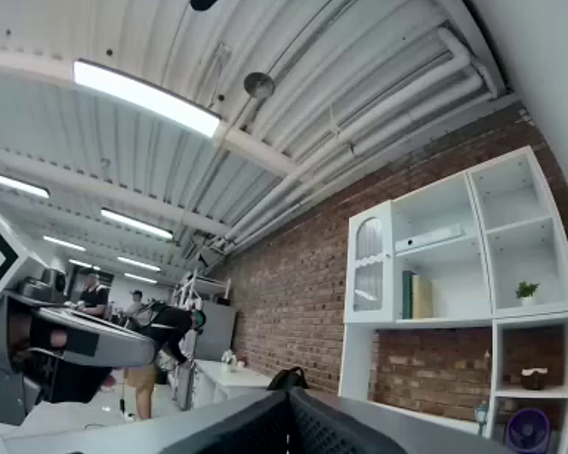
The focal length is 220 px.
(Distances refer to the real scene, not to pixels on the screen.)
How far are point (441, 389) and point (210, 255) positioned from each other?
4.248 meters

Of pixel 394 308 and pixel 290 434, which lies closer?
pixel 290 434

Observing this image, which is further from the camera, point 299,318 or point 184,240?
point 184,240

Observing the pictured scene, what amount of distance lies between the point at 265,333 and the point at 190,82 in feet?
8.624

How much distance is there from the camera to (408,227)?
122.6 cm

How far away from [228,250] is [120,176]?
215.4 cm

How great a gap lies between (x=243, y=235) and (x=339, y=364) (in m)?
2.452

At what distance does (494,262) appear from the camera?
2.269 feet

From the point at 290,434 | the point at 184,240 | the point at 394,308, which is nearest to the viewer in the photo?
the point at 290,434

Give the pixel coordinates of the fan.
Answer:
[528, 429]

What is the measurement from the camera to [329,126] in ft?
6.719

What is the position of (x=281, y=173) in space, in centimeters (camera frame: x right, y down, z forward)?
(-2.4, -57.6, 244.5)

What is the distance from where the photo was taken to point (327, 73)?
5.432 ft

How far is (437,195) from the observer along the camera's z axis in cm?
105.5

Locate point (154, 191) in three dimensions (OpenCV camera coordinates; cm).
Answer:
(-206.0, -63.5, 338.2)

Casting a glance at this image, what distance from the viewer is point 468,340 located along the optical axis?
0.811 meters

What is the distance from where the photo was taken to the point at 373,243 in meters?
1.203

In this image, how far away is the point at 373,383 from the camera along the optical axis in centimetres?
110.3
